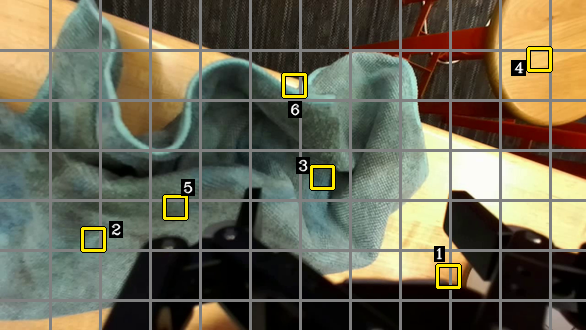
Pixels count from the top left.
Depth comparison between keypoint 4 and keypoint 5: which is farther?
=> keypoint 4
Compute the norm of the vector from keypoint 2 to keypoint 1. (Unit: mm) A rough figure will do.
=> 287
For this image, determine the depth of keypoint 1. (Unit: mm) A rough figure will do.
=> 307
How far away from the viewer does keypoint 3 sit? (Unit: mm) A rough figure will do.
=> 221
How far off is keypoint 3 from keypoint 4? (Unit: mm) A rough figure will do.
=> 642
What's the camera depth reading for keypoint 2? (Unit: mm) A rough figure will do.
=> 200
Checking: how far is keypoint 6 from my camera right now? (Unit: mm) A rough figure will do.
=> 236
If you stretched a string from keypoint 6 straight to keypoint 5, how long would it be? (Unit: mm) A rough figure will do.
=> 114
